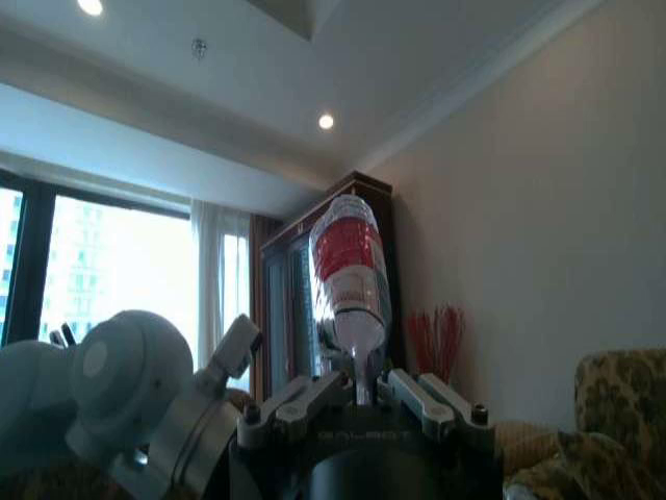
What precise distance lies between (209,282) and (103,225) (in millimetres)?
919

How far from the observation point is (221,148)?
8.149 feet

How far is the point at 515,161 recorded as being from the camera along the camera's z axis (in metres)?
1.863

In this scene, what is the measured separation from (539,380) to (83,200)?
11.014ft

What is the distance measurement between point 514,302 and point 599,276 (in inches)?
15.27

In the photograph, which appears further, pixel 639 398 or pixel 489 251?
pixel 489 251

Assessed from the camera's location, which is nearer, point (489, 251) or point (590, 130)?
point (590, 130)

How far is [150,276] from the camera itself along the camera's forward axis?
2.974 m

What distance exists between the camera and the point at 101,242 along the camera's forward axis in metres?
2.784

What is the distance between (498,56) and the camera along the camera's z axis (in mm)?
1969

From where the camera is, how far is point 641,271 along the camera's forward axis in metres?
1.400

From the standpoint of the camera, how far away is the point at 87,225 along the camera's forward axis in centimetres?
274.6

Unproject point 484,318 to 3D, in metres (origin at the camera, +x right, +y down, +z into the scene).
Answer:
(0.847, 0.266, 1.921)

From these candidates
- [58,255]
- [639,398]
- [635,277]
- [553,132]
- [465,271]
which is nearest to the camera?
[639,398]

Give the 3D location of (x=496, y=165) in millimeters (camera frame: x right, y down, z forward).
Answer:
(931, -394, 1947)

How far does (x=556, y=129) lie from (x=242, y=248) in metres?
2.666

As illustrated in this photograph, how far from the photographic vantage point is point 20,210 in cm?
250.1

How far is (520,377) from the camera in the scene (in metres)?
1.731

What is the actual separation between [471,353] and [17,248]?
10.458 ft

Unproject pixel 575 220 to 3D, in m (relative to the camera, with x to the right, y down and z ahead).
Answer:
(1.149, -0.128, 1.604)

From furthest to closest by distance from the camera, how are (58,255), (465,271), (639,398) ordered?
(58,255), (465,271), (639,398)

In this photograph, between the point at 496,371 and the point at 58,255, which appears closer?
the point at 496,371

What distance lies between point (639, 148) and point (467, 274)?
2.923 ft
